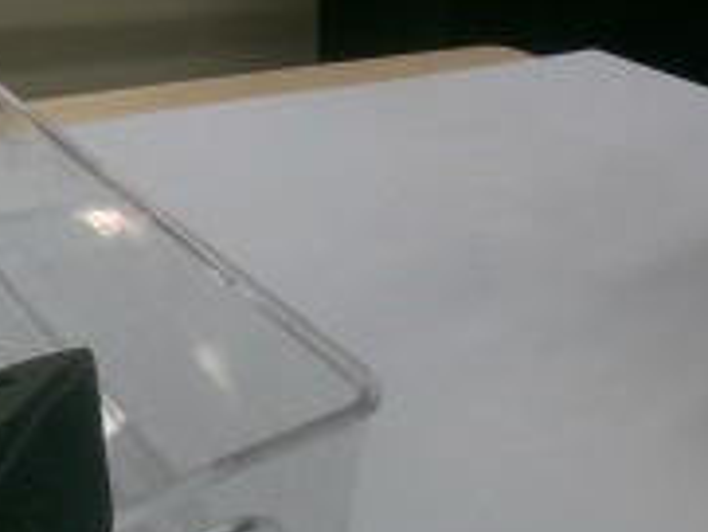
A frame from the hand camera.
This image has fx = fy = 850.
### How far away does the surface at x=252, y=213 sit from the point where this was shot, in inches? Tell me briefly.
Seen from the camera, the surface at x=252, y=213 lies at a depth of 15 in.

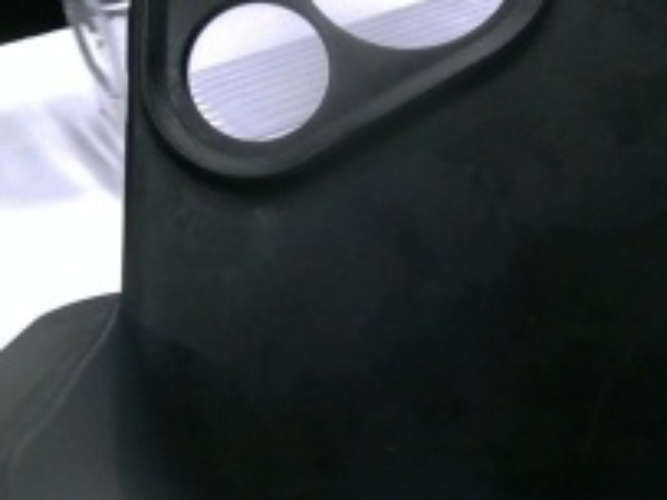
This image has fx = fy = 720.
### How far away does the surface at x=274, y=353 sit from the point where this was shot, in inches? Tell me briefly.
Seen from the camera, the surface at x=274, y=353 lies at a depth of 3 in.

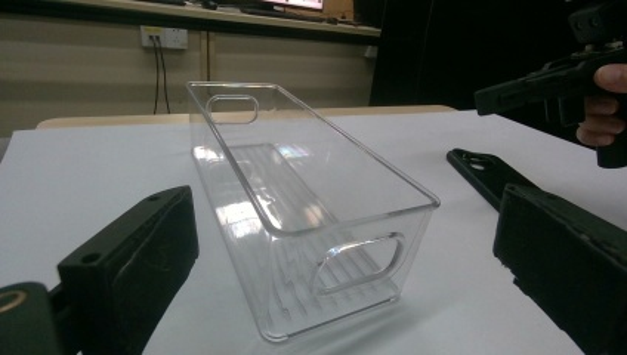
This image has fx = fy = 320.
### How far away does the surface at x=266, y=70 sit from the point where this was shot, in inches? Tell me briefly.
Seen from the camera, the surface at x=266, y=70 lies at a depth of 64 in.

